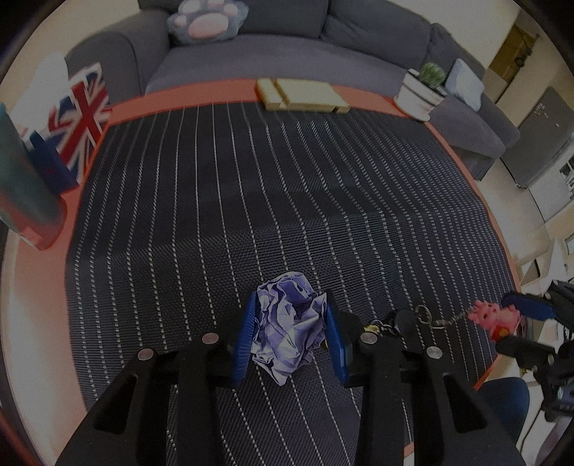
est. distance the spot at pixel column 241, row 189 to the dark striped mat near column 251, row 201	0.6 in
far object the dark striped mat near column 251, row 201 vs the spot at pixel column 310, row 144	The spot at pixel column 310, row 144
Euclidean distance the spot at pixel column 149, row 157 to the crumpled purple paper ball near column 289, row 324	8.5 in
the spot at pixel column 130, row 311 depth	4.9 in
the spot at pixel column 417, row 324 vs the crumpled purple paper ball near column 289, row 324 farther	The spot at pixel column 417, row 324
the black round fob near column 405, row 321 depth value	6.2 in
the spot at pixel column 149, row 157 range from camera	7.3 in
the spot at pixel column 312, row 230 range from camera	7.0 in
